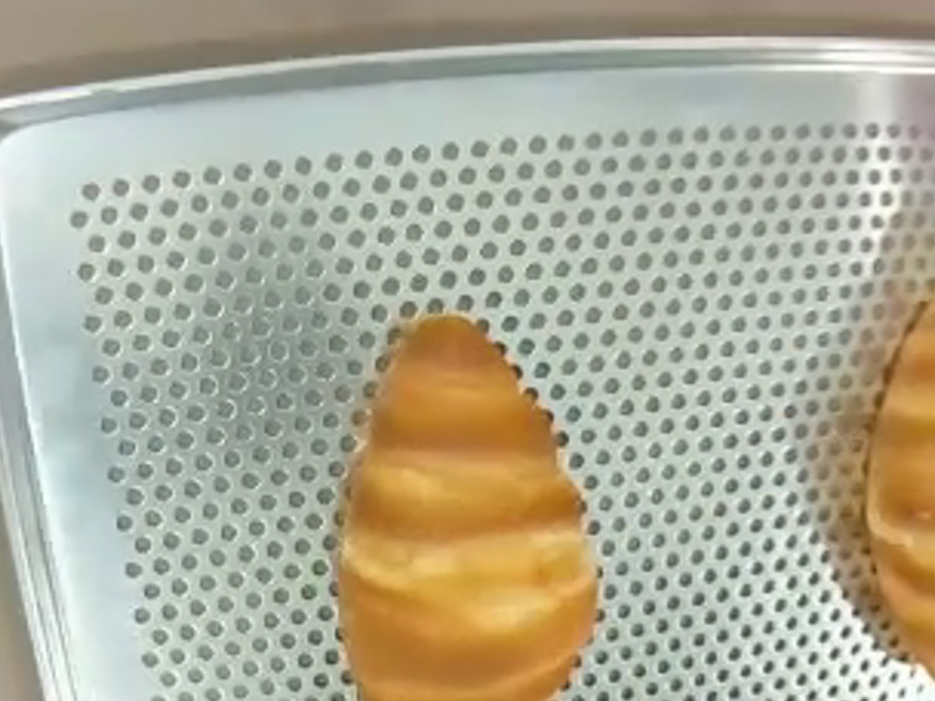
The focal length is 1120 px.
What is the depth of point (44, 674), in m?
0.298
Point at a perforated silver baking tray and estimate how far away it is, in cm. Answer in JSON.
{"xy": [226, 272], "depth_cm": 29.1}
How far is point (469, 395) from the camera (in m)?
0.279
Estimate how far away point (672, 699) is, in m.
0.345
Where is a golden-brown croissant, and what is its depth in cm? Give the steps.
Location: (465, 570)
Edge pixels: (336, 574), (598, 574)
Size in pixels = 598 − 336 = 262 px
Actual size ≈ 6.8 cm
Depth = focal length × actual size / size in pixels = 1120 × 6.8 / 262 = 29.1 cm
